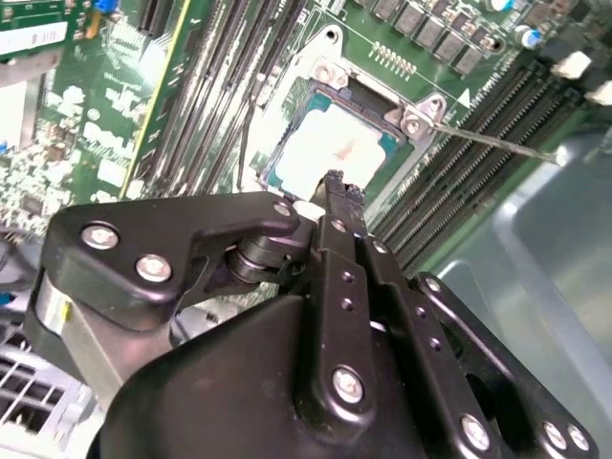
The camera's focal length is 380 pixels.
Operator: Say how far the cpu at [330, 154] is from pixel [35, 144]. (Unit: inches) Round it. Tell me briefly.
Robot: The vector from the cpu at [330, 154] to pixel [35, 144] has a length of 6 inches.
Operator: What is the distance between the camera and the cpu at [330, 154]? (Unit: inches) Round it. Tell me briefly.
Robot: The distance between the lens and the cpu at [330, 154] is 7 inches.
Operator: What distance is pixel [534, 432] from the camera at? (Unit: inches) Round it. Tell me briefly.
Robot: The z-distance from the camera to pixel [534, 432] is 3 inches.
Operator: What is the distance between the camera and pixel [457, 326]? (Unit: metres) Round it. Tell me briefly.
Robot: From the viewpoint of this photo, pixel [457, 326] is 0.11 metres away.
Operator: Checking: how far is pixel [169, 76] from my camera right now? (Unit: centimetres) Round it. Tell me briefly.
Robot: The camera is separated from pixel [169, 76] by 15 centimetres.
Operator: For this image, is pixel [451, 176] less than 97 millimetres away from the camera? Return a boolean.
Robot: false
